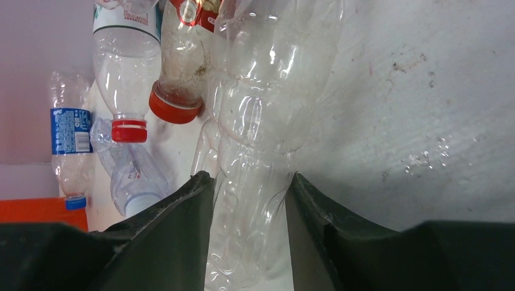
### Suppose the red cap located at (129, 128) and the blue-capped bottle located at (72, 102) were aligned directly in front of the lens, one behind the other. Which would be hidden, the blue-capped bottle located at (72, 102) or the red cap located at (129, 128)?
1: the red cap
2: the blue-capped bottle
2

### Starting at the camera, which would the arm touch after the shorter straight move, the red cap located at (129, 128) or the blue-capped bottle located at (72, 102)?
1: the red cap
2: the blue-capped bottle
1

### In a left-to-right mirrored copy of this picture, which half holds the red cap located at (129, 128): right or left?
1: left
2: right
2

